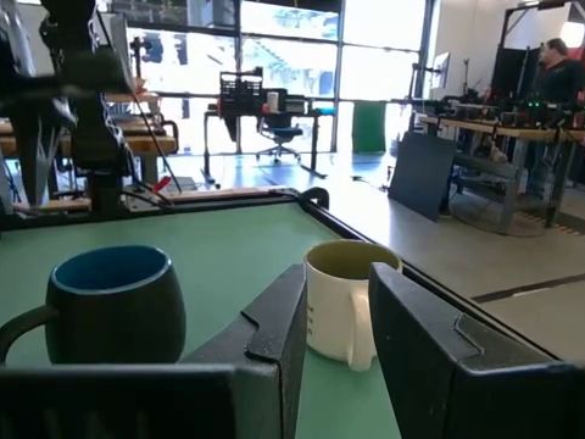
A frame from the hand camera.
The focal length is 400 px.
If the olive-lined mug at (x=347, y=303) slid steadily rightward across the picture while the blue mug at (x=117, y=318) stayed put, would their side-to-side gap shrink at first?
Answer: no
To tow the olive-lined mug at (x=347, y=303) over to the blue mug at (x=117, y=318), which way should the robot drag it, left or right?
Answer: left
